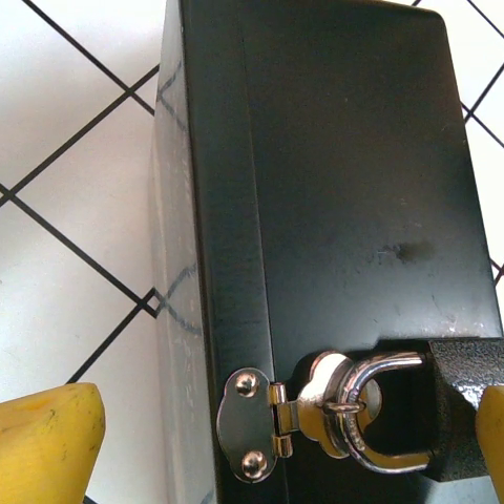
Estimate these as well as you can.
Input: How far are you from the metal hasp at pixel (340, 401)? Measure from the fingertips. [millimetres]
Output: 12mm
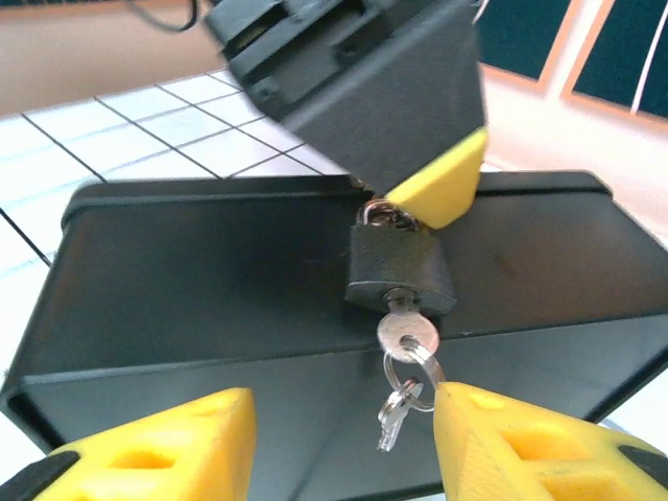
Input: How far are you from the padlock? Measure from the fingertips. [millimetres]
Output: 53mm
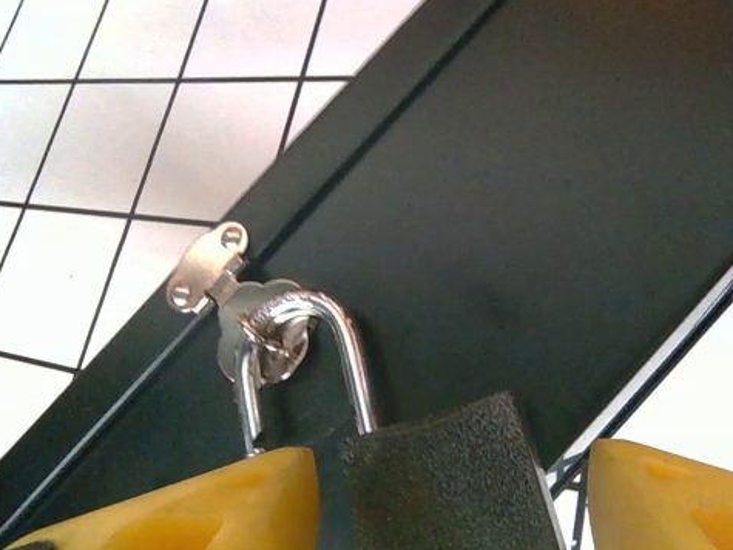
Input: How far are you from the padlock at pixel (456, 521)? Measure from the fingertips. [millimetres]
Output: 6mm
